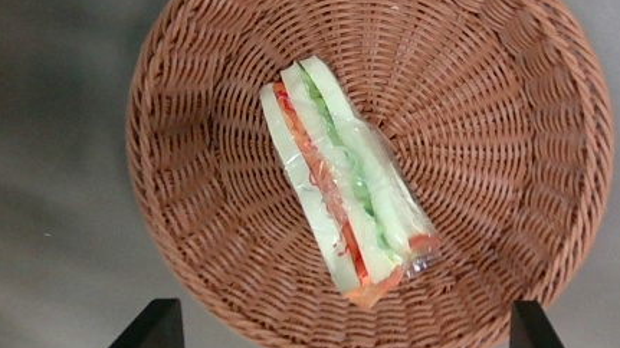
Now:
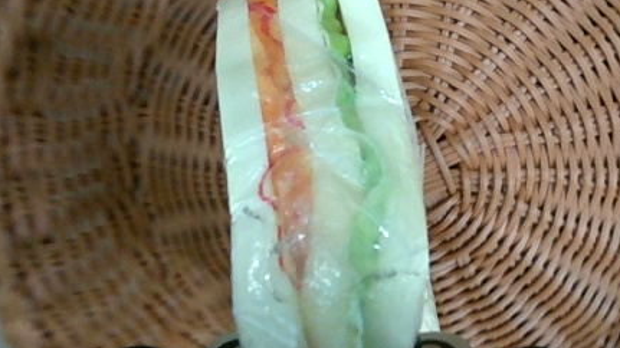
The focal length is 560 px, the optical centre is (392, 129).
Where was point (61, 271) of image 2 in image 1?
[201, 246]
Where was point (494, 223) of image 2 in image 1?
[424, 162]
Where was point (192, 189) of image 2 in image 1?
[256, 188]
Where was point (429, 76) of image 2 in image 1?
[364, 93]
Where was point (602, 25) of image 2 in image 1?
[450, 38]
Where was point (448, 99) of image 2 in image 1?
[378, 103]
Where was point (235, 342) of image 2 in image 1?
on the gripper
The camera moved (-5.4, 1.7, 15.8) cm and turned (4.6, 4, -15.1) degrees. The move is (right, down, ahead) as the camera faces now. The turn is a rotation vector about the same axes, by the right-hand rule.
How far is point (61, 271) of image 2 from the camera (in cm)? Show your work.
Same point in image 1: (201, 246)
Lens distortion: small
With the camera's turn undone = (201, 246) rotated by (-4.6, -4, 15.1) degrees = (122, 235)
Shift in x = 122 - 61 = 61 px
Pixels from centre = 122 - 392 = -270 px
Depth = (focal length * move right - pixels from centre * move ahead) / shift = (560 * (-5.4) - (-270) * 15.8) / 61 = (-3024 - (-4266)) / 61 = 1242 / 61 = 20.4 cm
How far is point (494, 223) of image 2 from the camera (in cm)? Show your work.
Same point in image 1: (424, 162)
Lens distortion: small
With the camera's turn undone = (424, 162) rotated by (-4.6, -4, 15.1) degrees = (370, 209)
Shift in x = 370 - 494 = -124 px
Pixels from centre = 370 - 392 = -22 px
Depth = (focal length * move right - pixels from centre * move ahead) / shift = (560 * (-5.4) - (-22) * 15.8) / (-124) = (-3024 - (-347.6)) / (-124) = -2676.4 / (-124) = 21.6 cm
